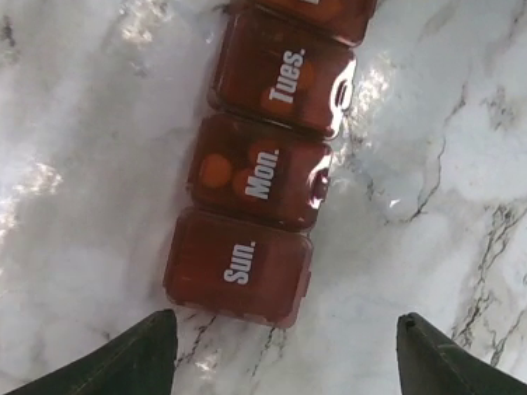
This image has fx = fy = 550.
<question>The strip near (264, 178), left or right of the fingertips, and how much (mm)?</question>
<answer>That's 7mm left.</answer>
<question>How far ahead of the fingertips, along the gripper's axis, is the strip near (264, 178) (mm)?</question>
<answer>37mm from the fingertips.</answer>
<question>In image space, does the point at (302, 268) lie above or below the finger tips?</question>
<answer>In the 2D image, the point at (302, 268) is above the finger tips.</answer>
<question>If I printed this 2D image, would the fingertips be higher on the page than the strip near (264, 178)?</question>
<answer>No.</answer>
